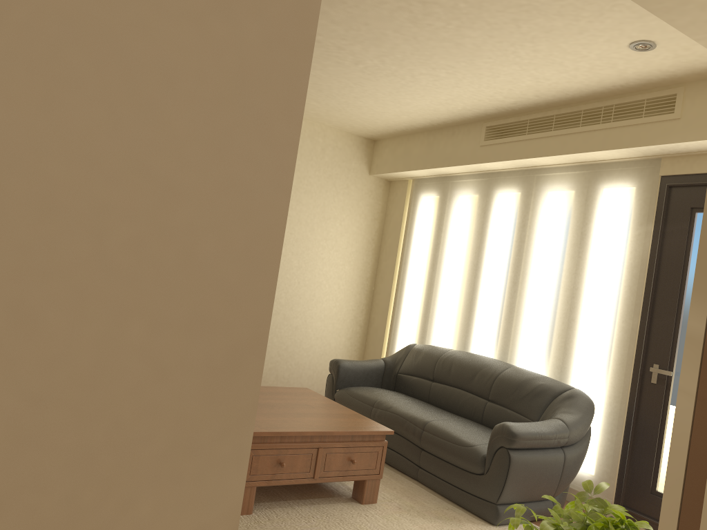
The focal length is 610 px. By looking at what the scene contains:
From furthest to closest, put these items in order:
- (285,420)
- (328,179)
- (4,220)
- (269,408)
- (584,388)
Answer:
(328,179), (584,388), (269,408), (285,420), (4,220)

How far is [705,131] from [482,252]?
2.23m

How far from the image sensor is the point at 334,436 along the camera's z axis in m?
3.74

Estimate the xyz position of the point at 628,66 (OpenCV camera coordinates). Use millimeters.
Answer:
(1740, -1255, 3871)

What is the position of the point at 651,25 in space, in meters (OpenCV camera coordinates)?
(1.60, -1.29, 3.29)

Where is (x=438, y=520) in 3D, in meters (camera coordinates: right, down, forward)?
(0.53, 1.59, 3.81)

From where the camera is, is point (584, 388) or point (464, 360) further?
point (464, 360)

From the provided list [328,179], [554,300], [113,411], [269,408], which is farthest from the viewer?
[328,179]

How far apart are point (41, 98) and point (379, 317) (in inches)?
257

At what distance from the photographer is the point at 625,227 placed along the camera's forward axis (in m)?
4.51

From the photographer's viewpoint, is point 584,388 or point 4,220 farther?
point 584,388

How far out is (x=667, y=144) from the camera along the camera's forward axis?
4.04 m

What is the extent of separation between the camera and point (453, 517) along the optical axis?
3891 millimetres

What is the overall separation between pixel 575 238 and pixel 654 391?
4.28 feet

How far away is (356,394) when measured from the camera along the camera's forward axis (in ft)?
17.4

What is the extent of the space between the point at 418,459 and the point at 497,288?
5.77 feet

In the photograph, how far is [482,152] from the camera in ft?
18.0

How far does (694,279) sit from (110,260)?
1.11m

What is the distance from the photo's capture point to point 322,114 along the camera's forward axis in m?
6.21

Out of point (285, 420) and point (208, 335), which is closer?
point (208, 335)

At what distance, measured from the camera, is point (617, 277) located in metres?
4.51

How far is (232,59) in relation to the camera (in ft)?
1.83

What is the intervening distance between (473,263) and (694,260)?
2015 millimetres
